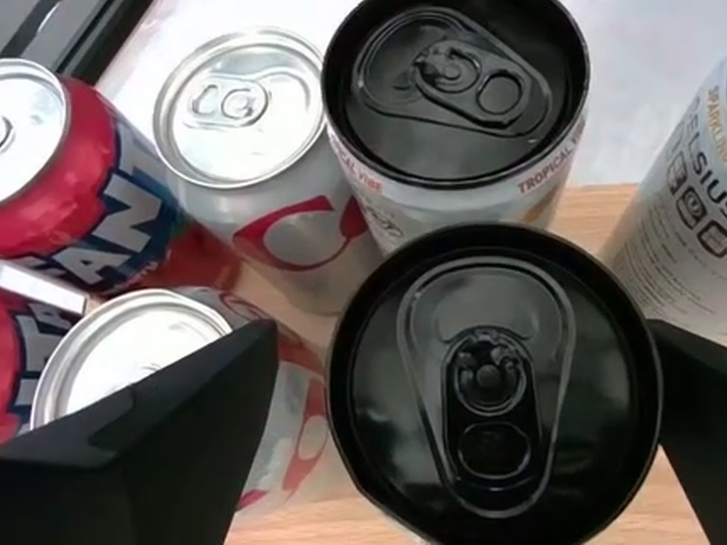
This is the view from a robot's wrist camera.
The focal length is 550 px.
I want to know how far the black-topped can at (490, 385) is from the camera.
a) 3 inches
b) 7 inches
a
